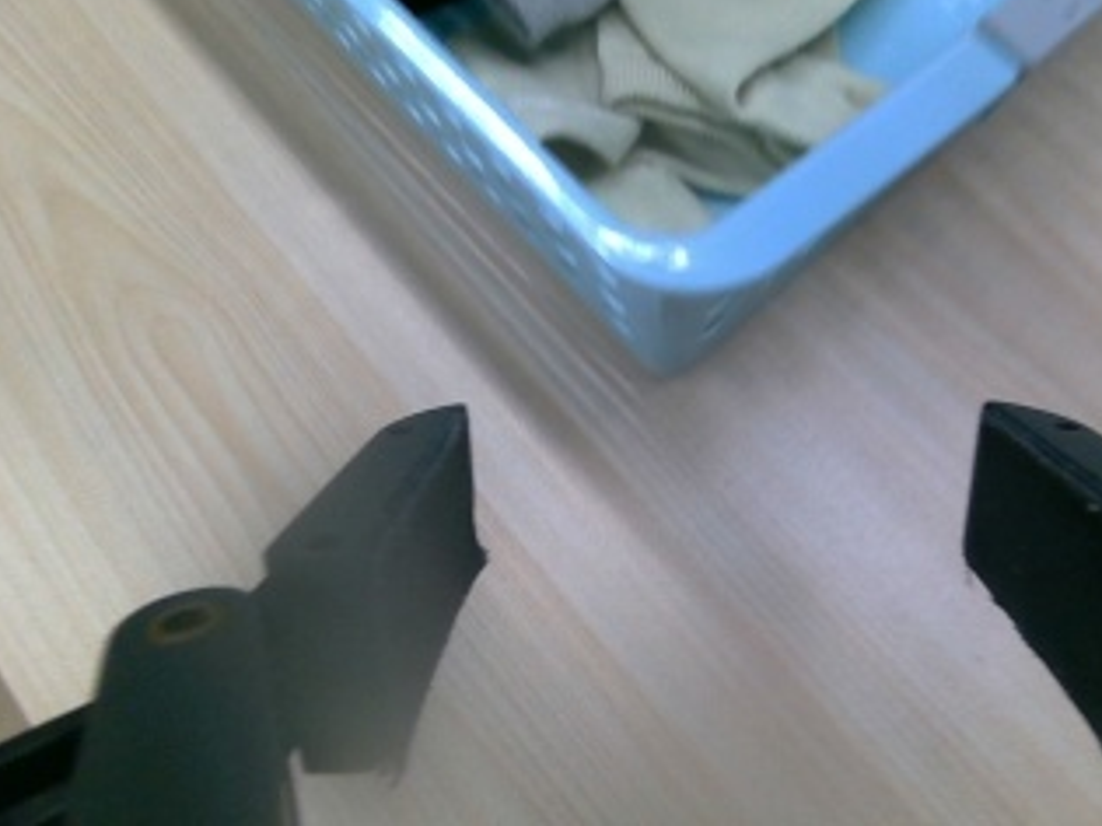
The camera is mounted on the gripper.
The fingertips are 6.7 cm off the table.
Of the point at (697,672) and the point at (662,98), the point at (662,98) is higher.
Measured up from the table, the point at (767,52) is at 2.4 cm.
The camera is 17.8 cm above the table.
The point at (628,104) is 2.3 cm above the table.
